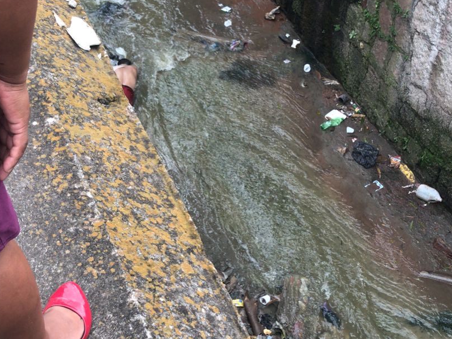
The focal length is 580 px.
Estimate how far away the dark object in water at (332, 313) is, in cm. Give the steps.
Opposite edges: (322, 305), (340, 328)
Actual size ~ 14.3 cm
Apparent size = sqrt((340 - 322)**2 + (328 - 305)**2) = 29 px
Depth = focal length * actual size / apparent size = 580 * 14.3 / 29 = 286.0 cm
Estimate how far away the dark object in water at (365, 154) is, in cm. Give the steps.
Opposite edges: (351, 151), (378, 158)
Actual size ~ 17.2 cm
Apparent size = sqrt((378 - 351)**2 + (158 - 151)**2) = 28 px
Depth = focal length * actual size / apparent size = 580 * 17.2 / 28 = 356.3 cm
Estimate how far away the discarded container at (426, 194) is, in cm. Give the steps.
Opposite edges: (412, 189), (441, 202)
Actual size ~ 18.1 cm
Apparent size = sqrt((441 - 412)**2 + (202 - 189)**2) = 32 px
Depth = focal length * actual size / apparent size = 580 * 18.1 / 32 = 328.1 cm
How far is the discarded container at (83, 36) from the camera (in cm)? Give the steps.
Opposite edges: (72, 16), (96, 46)
Actual size ~ 20.2 cm
Apparent size = sqrt((96 - 72)**2 + (46 - 16)**2) = 38 px
Depth = focal length * actual size / apparent size = 580 * 20.2 / 38 = 308.3 cm
